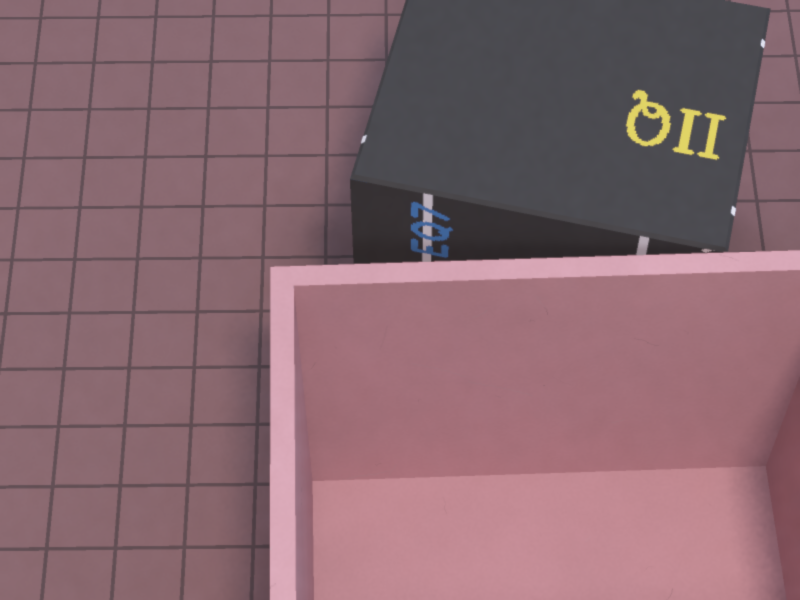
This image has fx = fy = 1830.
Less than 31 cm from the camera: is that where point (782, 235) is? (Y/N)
N.

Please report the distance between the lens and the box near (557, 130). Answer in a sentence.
The distance between the camera and the box near (557, 130) comes out to 38.5 cm.

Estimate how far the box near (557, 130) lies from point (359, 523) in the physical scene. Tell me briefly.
Straight-line distance, point (359, 523) to the box near (557, 130): 10.5 cm.

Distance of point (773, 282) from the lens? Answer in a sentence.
The estimated depth of point (773, 282) from the camera is 36.1 cm.

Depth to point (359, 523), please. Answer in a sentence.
The camera depth at point (359, 523) is 42.4 cm.

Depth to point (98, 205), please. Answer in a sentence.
Point (98, 205) lies at roughly 47.4 cm from the camera.

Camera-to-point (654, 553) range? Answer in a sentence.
The depth of point (654, 553) is 42.0 cm.

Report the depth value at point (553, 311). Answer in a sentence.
The image puts point (553, 311) at a depth of 36.8 cm.

